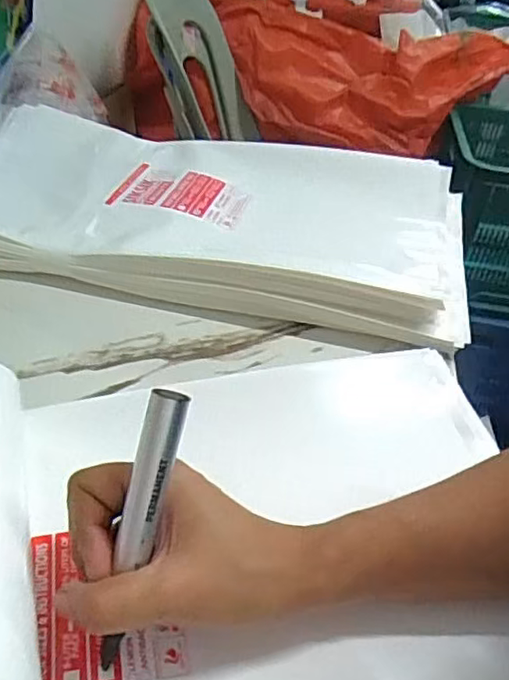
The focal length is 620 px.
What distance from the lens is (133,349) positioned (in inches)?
18.48

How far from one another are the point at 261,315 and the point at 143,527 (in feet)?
0.916

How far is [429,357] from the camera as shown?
17.46 inches

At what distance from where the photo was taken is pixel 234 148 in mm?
678

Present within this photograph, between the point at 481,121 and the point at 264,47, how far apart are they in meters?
0.514

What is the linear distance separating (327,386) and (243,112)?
1012 mm

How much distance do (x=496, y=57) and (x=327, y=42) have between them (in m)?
0.388

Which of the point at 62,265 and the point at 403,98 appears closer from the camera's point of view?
the point at 62,265

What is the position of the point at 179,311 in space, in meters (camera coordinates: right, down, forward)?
(-0.062, -0.023, 0.508)

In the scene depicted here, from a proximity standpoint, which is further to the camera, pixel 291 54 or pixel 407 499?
pixel 291 54

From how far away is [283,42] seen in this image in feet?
4.247

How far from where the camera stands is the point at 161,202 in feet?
1.896

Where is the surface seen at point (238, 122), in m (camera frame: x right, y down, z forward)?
(-0.034, -0.451, 1.301)

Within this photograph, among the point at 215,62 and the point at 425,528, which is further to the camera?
the point at 215,62

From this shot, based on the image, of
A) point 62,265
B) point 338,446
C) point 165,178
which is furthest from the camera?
point 165,178

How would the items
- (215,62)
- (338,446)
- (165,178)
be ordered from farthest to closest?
1. (215,62)
2. (165,178)
3. (338,446)

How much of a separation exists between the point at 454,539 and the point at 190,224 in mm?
357

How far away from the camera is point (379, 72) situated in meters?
1.292

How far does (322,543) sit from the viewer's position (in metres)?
0.276

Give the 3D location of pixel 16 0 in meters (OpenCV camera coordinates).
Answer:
(-0.246, -0.348, 0.647)

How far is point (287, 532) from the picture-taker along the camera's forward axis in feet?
0.908

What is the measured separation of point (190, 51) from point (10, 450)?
1.050m

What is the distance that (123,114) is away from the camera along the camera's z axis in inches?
50.51
